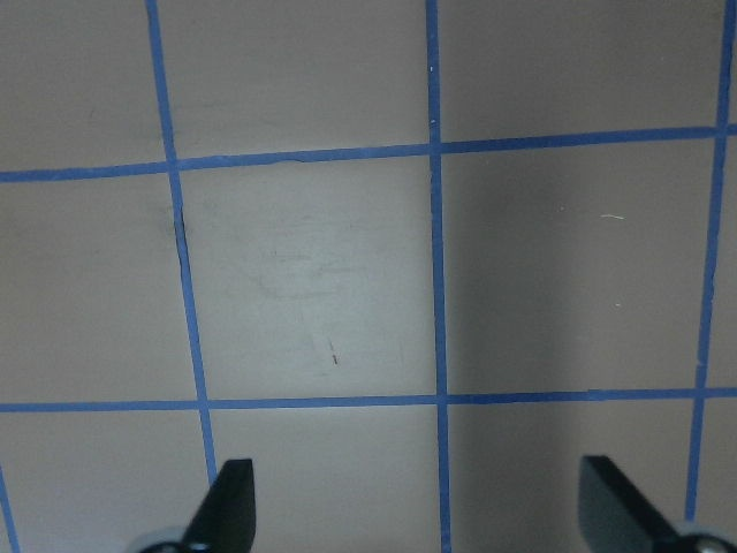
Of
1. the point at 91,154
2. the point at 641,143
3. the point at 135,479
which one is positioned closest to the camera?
the point at 641,143

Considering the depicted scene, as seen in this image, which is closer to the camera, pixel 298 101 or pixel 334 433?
pixel 298 101

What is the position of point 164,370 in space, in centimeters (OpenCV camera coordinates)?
(-21.0, 9.5, 53.5)

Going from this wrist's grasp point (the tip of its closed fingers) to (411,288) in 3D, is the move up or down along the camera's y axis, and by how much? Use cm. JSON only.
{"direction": "up", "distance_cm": 4.6}

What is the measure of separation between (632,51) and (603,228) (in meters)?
0.149

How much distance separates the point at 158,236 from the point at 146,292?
57 mm

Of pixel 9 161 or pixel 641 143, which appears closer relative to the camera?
pixel 641 143

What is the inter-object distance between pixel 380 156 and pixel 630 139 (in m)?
0.215

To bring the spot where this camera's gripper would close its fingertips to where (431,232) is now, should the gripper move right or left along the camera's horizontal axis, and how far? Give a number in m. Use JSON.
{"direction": "right", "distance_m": 0.041}

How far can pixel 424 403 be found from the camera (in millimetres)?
522

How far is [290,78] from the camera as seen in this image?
0.466 meters

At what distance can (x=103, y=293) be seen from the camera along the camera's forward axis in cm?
52.3

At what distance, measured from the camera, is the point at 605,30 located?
17.30 inches

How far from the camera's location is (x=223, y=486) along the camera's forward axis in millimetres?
128

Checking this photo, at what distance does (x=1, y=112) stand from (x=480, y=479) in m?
0.578

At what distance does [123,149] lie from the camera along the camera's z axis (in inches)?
19.31

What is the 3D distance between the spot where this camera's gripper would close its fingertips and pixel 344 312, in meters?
0.351

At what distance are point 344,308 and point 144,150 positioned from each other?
9.26 inches

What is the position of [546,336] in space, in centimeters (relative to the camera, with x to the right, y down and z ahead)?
(16.2, 5.8, 49.8)

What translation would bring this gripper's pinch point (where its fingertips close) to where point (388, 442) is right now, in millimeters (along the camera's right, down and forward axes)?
(3, 110, 374)

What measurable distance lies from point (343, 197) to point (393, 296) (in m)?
0.103

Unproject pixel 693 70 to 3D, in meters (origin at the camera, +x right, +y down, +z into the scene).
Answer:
(0.266, -0.170, 0.441)

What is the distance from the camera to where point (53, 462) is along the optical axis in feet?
1.867

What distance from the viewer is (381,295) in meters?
0.502

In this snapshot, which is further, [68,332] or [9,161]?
[68,332]

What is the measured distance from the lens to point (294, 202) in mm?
490

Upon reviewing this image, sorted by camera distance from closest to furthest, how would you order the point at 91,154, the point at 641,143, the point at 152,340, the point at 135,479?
1. the point at 641,143
2. the point at 91,154
3. the point at 152,340
4. the point at 135,479
